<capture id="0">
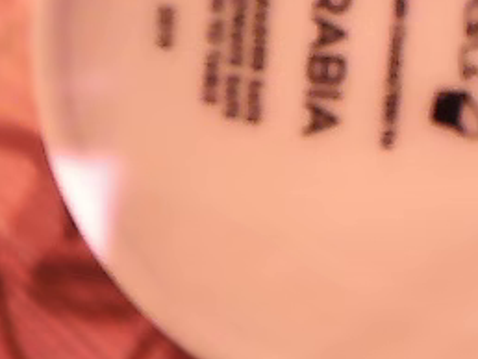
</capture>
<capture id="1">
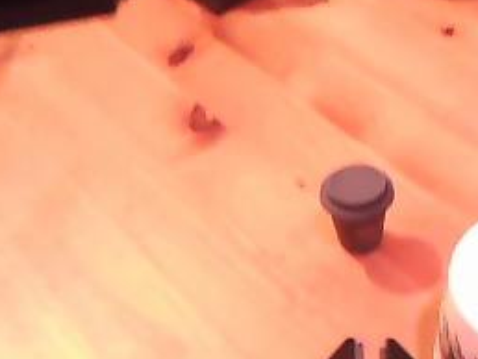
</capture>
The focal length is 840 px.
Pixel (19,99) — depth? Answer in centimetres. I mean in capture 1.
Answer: 56.0
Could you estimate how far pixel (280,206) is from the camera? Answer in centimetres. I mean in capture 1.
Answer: 45.8
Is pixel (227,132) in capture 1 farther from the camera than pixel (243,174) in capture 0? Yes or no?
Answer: Yes
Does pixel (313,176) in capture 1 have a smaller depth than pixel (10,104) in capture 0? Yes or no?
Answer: No
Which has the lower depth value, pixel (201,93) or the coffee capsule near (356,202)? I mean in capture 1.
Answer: coffee capsule near (356,202)
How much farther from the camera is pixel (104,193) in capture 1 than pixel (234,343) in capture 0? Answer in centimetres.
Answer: 40.8
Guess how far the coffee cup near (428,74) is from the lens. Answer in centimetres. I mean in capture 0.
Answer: 7.5
